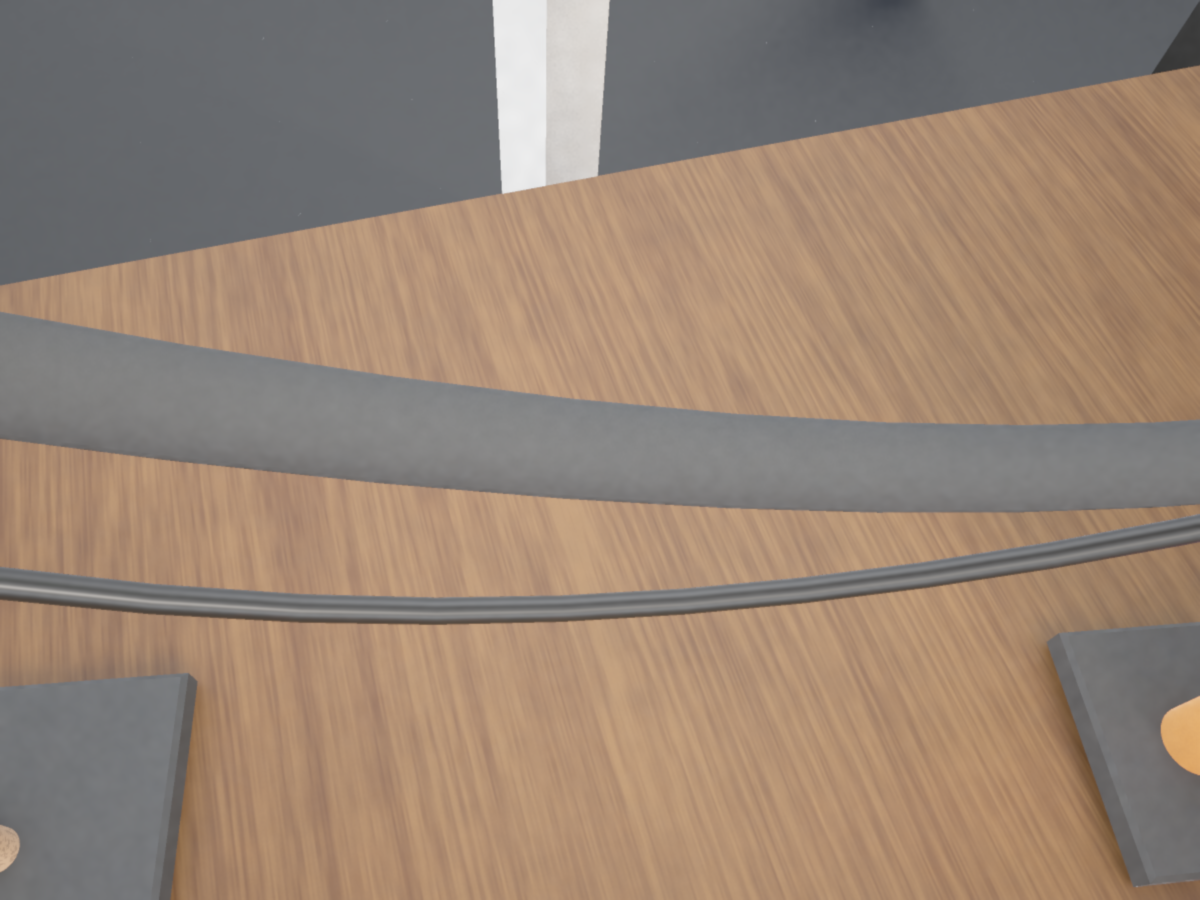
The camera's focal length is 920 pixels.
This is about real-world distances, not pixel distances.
**Q: distance between point (111, 770) and point (76, 407)? A rough figure will do. Don't use digits.**
Eleven inches

**For the log: distance between point (157, 749) and point (970, 482)? A rough figure will do. Don't use digits.**
Twelve inches

**does point (524, 629) exceed 20 inches in distance from the camera
(Y/N)**
N

**What depth would a depth sensor at the camera report for point (76, 407)? A rough figure will do. Don't use digits.**
Four inches

**Point (111, 770) or point (146, 431), farther from camera?**
Point (111, 770)

